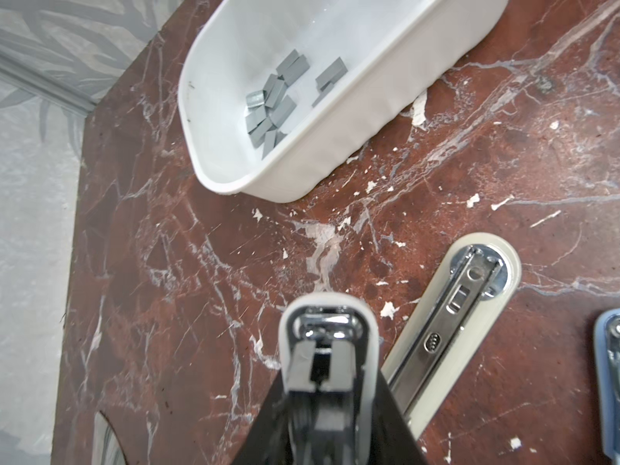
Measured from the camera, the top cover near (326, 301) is 72 mm away.
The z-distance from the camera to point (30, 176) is 503 mm.
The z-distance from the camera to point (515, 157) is 140 mm.
